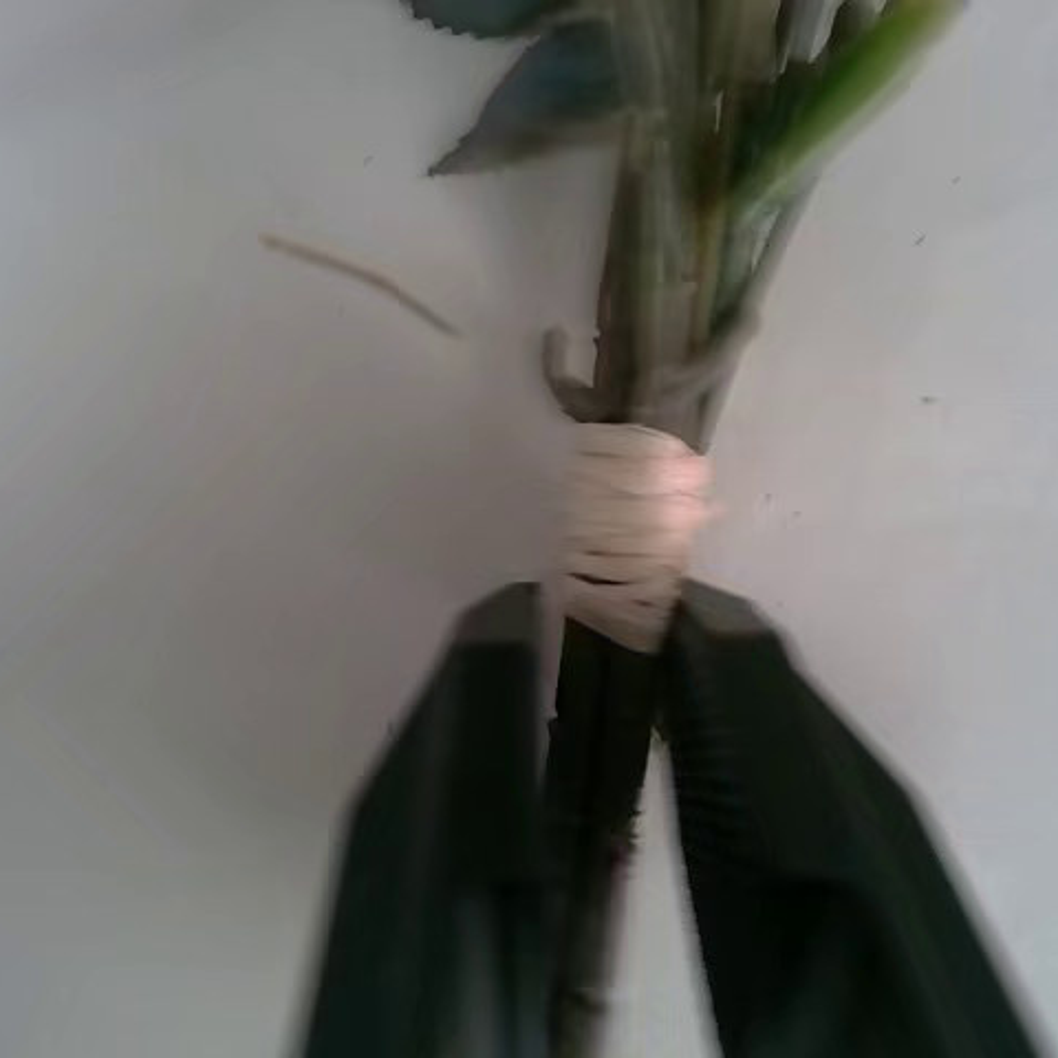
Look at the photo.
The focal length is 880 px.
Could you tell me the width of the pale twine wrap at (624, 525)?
approximately 0.013 m
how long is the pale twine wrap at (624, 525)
approximately 0.021 m
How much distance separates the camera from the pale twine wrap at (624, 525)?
approximately 0.087 m
